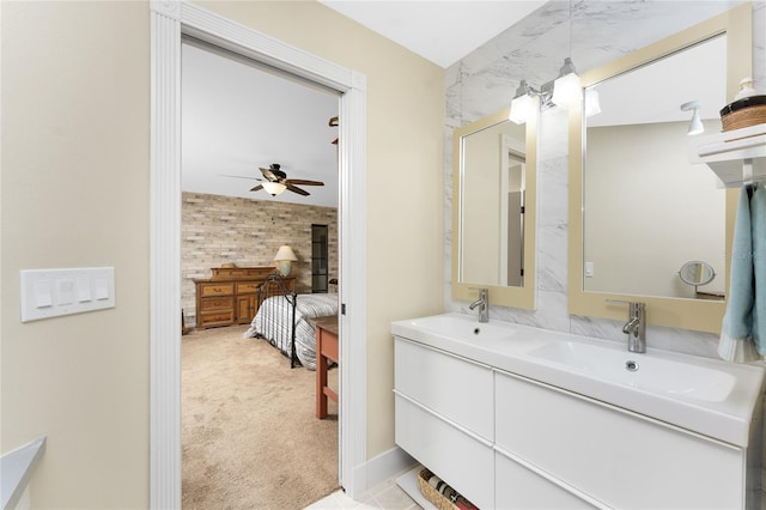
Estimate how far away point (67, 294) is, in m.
0.898
